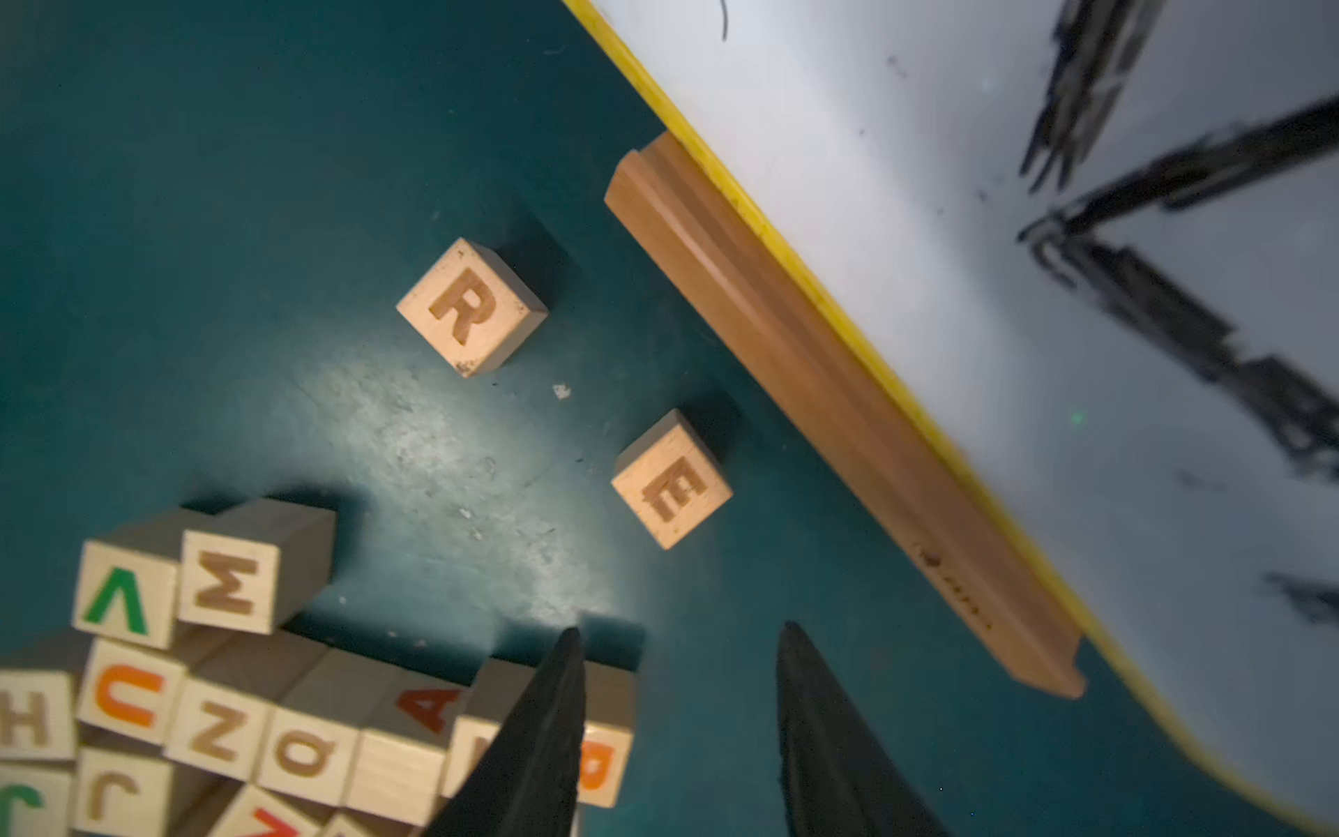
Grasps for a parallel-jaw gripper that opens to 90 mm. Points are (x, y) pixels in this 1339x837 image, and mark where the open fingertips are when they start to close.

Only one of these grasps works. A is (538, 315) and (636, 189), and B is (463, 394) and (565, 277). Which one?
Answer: B

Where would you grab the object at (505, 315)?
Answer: [[438, 369], [543, 254]]

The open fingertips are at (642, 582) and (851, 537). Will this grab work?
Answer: No

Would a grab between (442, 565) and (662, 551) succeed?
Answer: No

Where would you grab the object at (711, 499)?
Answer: [[614, 515], [725, 421]]

